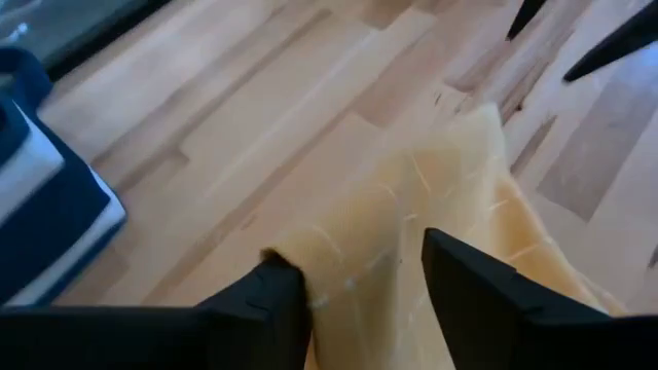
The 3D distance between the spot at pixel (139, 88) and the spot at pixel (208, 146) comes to 13cm.
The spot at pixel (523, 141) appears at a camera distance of 30cm.
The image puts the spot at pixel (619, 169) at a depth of 27cm.
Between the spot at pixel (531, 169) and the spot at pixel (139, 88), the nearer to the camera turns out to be the spot at pixel (531, 169).
